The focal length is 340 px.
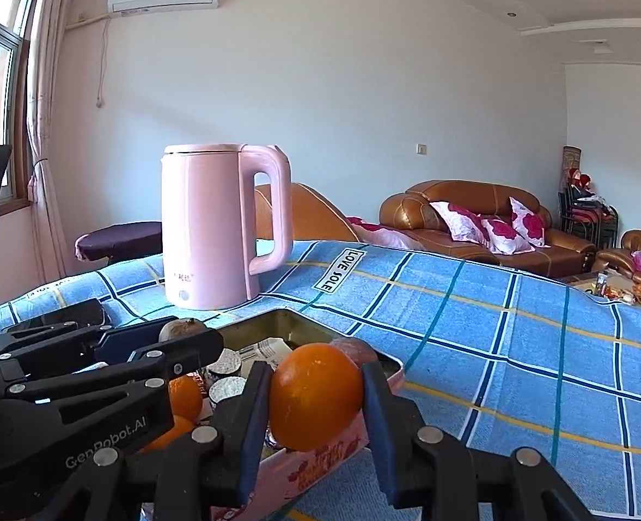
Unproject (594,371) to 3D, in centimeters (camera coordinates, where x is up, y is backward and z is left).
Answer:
(-10.9, -24.8, -28.9)

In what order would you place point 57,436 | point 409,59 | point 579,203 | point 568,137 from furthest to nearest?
1. point 568,137
2. point 579,203
3. point 409,59
4. point 57,436

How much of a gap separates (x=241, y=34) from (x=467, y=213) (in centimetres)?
207.7

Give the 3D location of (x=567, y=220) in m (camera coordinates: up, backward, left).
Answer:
(0.513, -3.068, -2.834)

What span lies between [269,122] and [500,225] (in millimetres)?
1912

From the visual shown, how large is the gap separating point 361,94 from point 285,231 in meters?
2.357

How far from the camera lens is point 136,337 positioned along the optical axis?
0.157 meters

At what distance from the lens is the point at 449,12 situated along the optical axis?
239.5 cm

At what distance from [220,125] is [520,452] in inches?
93.52

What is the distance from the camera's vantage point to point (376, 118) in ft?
8.088

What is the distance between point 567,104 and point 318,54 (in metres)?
3.490

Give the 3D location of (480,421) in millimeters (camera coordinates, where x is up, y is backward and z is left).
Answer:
(-126, -223, -129)

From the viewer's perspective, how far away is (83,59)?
1565mm

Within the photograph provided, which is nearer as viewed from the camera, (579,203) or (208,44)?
(208,44)

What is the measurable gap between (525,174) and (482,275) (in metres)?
3.578

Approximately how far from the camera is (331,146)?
2.412m

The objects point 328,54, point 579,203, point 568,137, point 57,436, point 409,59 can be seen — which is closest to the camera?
point 57,436

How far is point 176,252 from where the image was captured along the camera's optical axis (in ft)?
1.343

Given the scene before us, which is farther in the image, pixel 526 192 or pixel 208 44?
pixel 526 192

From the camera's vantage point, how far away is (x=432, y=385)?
0.900ft

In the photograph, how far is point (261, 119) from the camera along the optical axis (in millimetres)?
2186

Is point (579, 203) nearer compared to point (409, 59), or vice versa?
point (409, 59)

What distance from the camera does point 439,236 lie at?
218.2 cm
